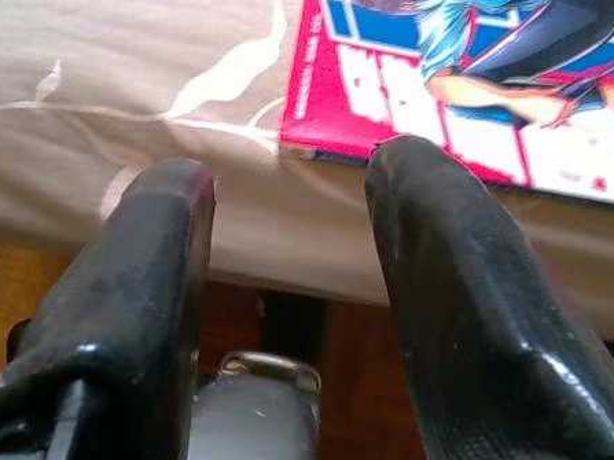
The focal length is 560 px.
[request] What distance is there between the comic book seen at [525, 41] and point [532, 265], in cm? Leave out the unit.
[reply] 16
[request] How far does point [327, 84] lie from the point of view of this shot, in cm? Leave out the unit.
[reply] 20
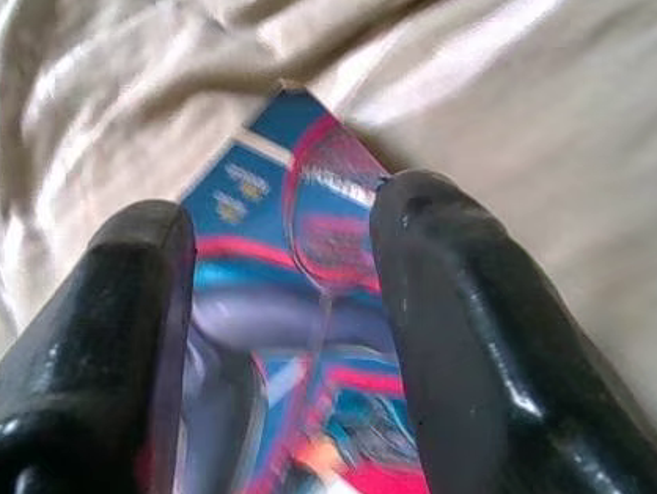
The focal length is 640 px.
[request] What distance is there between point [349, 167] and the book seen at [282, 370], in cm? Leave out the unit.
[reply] 7
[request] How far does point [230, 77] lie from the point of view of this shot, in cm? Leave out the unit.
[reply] 26
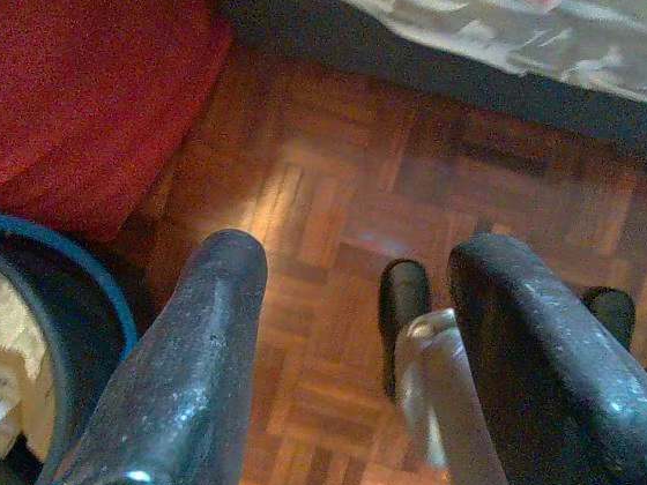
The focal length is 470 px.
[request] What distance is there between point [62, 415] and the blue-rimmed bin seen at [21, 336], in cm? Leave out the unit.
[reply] 19
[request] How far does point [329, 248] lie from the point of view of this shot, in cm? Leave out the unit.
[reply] 66
